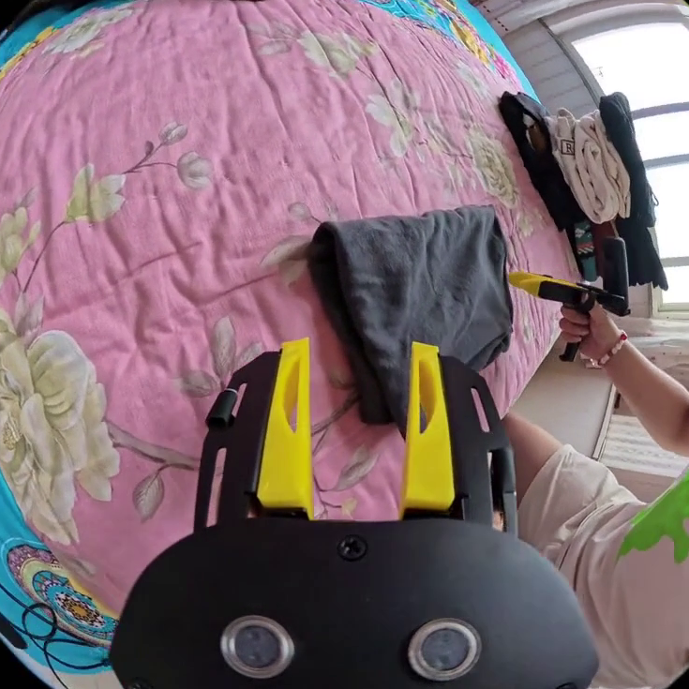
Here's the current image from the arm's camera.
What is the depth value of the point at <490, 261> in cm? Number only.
32.1

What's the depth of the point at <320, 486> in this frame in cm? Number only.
21.9

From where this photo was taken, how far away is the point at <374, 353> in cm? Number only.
21.1

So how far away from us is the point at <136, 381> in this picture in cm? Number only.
15.1

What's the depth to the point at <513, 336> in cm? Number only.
39.9

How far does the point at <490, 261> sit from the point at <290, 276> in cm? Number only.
28.0

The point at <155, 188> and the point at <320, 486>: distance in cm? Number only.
28.0

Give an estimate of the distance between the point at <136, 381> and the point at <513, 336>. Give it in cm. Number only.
50.3

